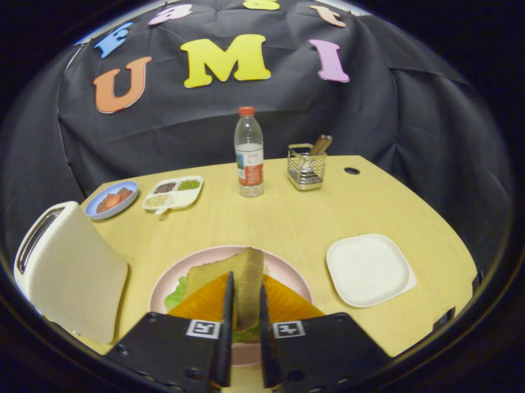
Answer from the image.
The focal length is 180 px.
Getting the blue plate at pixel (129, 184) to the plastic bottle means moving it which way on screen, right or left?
Right

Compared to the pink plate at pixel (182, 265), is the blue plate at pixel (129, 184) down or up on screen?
Up

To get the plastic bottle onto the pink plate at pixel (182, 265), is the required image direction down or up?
Down

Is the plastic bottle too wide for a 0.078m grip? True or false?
False

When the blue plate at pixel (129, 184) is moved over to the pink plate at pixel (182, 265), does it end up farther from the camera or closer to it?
Closer

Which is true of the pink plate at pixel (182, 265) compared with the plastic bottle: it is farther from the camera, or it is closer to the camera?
Closer

